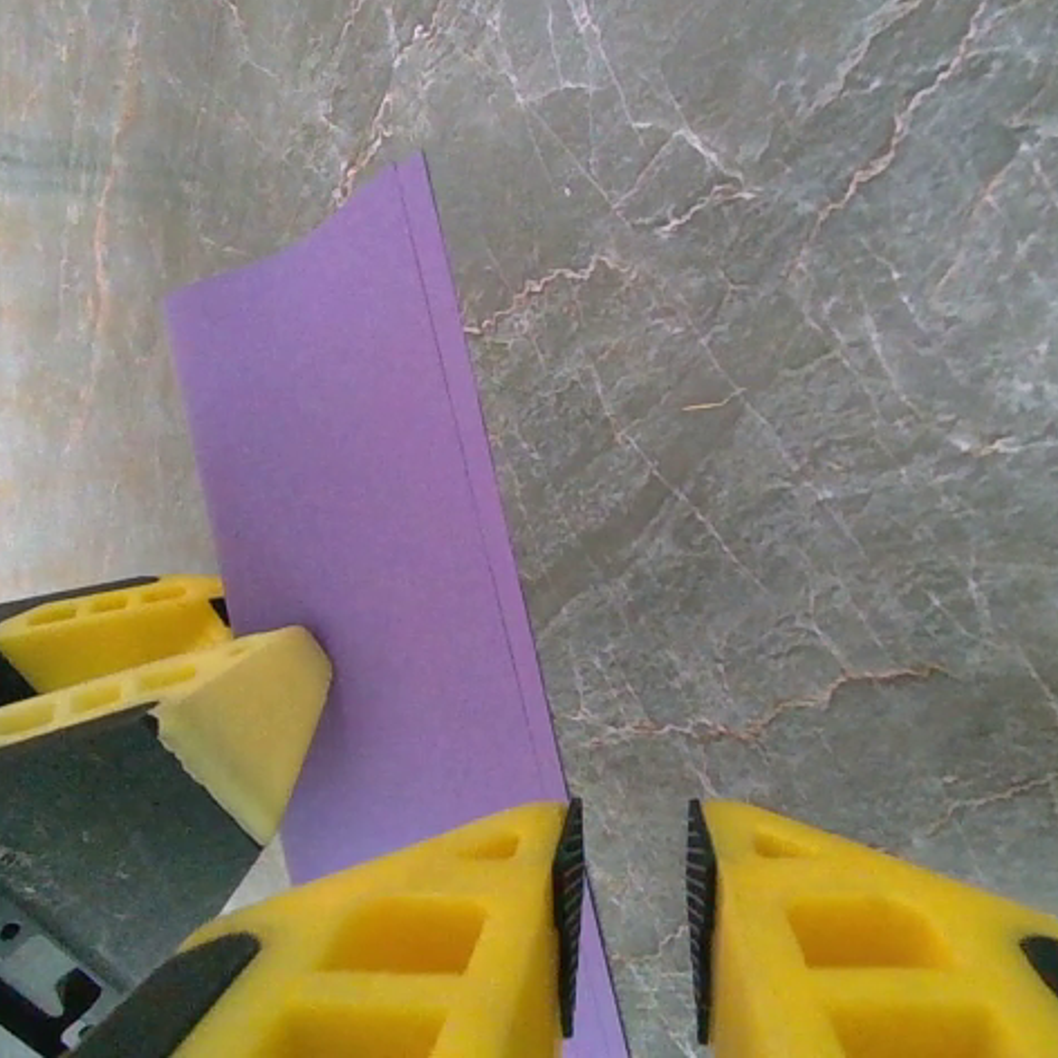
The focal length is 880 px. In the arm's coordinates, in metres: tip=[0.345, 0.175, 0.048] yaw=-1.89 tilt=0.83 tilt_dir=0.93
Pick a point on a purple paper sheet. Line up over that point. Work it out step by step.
Purple paper sheet: at (323, 364)
Going straight down, the gripper lands at: (807, 745)
Offset right in the picture ≈ -0.116 m
Offset up in the picture ≈ 0.045 m
Picture right, in the arm's axes = (cos(yaw), sin(yaw)) = (cos(-1.89), sin(-1.89)) = (-0.314, -0.949)
Picture up, in the arm's axes = (-sin(yaw), cos(yaw)) = (0.949, -0.314)
Move = offset right × picture right + offset up × picture up = -0.116 × (-0.314, -0.949) + 0.045 × (0.949, -0.314) = (0.079, 0.096) m
Goal = tip + move = (0.345, 0.175) + (0.079, 0.096) = (0.424, 0.271) m
Length of the move = √(0.079² + 0.096²) = 0.124 m
Lined up before the move (within 0.02 m)? 0.124 ≥ 0.02, so no
